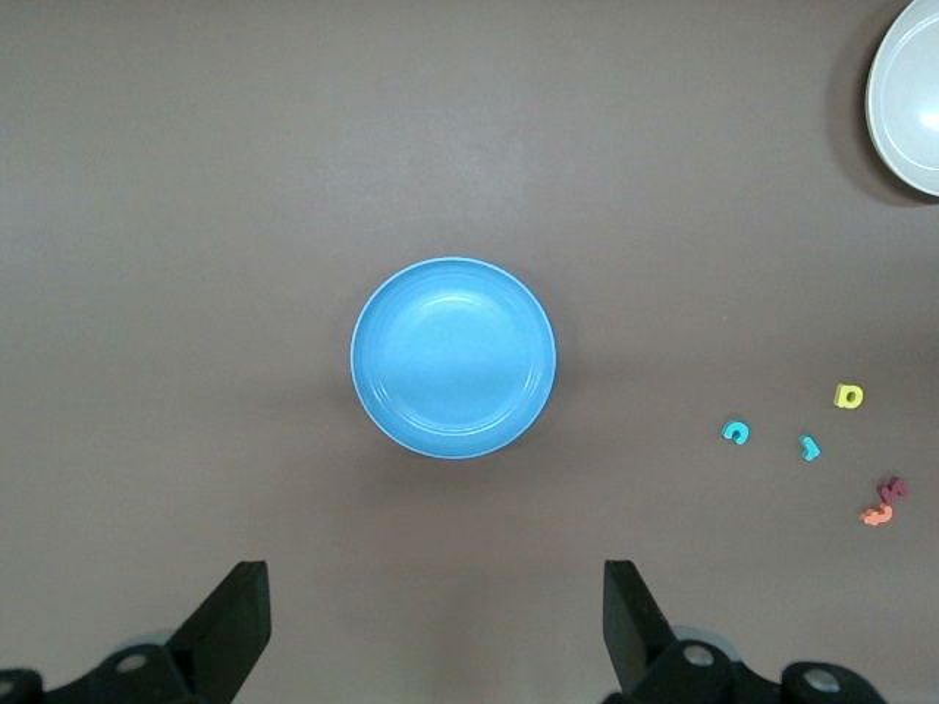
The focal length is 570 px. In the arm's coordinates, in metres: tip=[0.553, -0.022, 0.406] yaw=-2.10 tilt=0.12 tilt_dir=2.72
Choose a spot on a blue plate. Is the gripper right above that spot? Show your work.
Blue plate: at (455, 358)
Spot straight below the gripper: (458, 338)
Offset right in the picture ≈ -0.003 m
Offset up in the picture ≈ -0.020 m
Picture right, in the arm's axes = (cos(yaw), sin(yaw)) = (cos(-2.10), sin(-2.10)) = (-0.505, -0.863)
Picture up, in the arm's axes = (-sin(yaw), cos(yaw)) = (0.863, -0.505)
Move = offset right · picture right + offset up · picture up = -0.003 · (-0.505, -0.863) + (-0.020) · (0.863, -0.505) = (-0.016, 0.013) m
Goal = tip + move = (0.553, -0.022) + (-0.016, 0.013) = (0.537, -0.009) m
Distance to move = √((-0.016)² + 0.013²) = 0.021 m
Lined up (within 0.02 m)? 0.021 ≥ 0.02, so no
